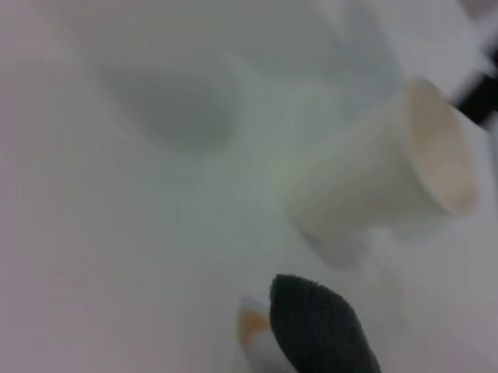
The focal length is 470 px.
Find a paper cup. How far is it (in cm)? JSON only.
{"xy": [400, 166], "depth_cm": 20.1}
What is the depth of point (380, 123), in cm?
20.9
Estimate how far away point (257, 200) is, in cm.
24.3
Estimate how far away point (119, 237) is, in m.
0.18
